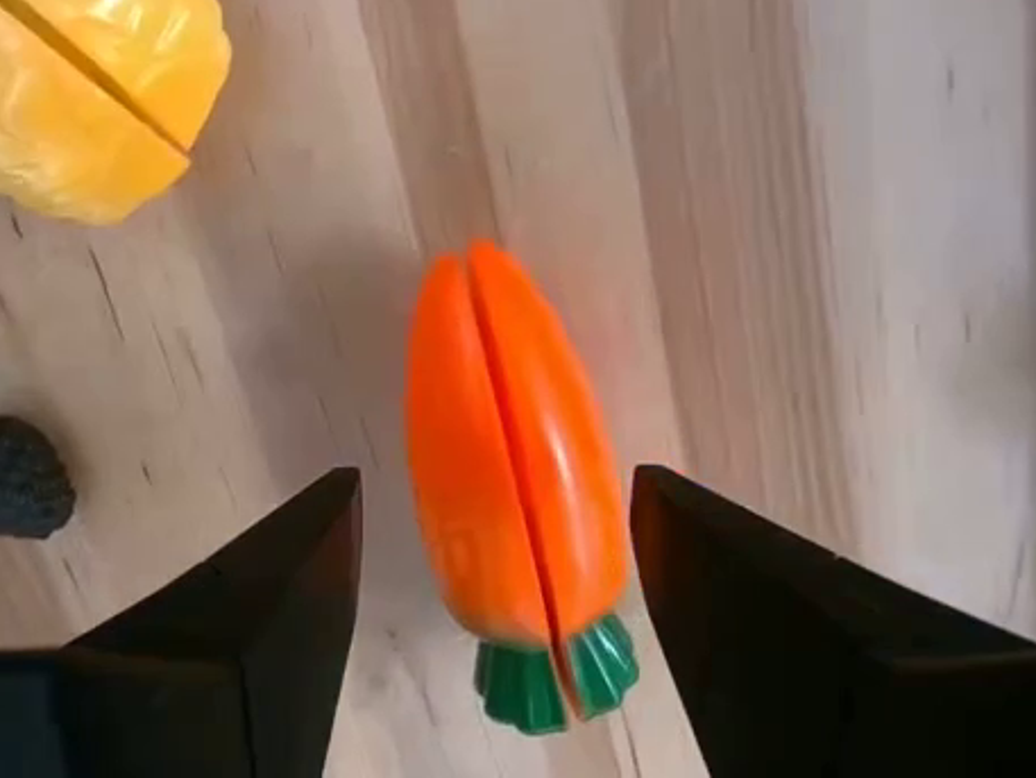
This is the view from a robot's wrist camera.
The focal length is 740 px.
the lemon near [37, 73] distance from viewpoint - 9.5 cm
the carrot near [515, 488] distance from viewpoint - 12.2 cm
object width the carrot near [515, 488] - 3.6 cm
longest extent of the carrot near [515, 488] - 9.0 cm
